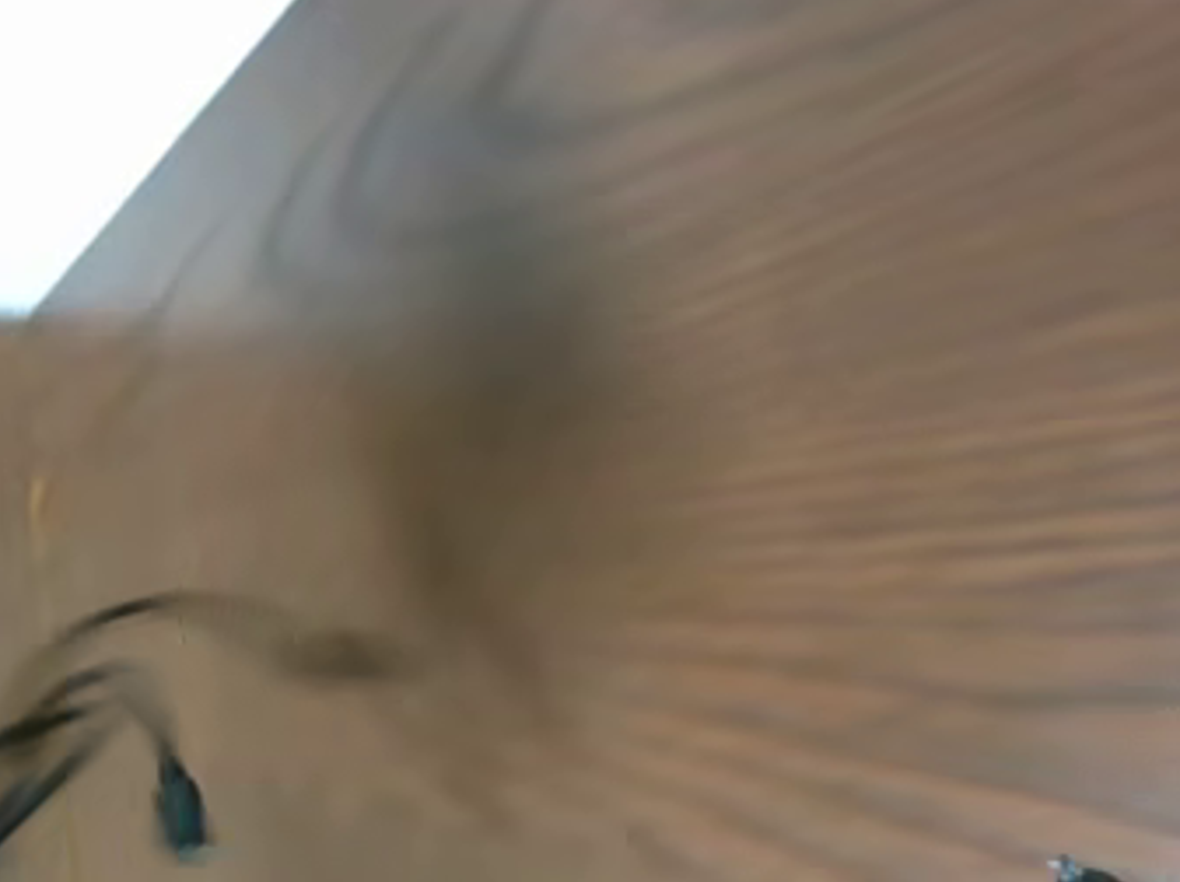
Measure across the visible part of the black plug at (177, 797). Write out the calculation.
Physical span ≈ 6.7 cm
Endpoints: (167, 753), (191, 859)
Apparent span = √((191 - 167)² + (859 - 753)²) = 109 px
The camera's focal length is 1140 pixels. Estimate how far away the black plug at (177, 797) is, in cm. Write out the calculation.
Distance from the camera = focal length × physical span / apparent span = 1140 × 6.7 / 109 = 70.1 cm
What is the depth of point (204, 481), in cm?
62.3
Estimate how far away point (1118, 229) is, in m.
0.214
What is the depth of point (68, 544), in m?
0.881
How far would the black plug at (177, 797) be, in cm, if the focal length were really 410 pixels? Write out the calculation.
Distance from the camera = focal length × physical span / apparent span = 410 × 6.7 / 109 = 25.2 cm
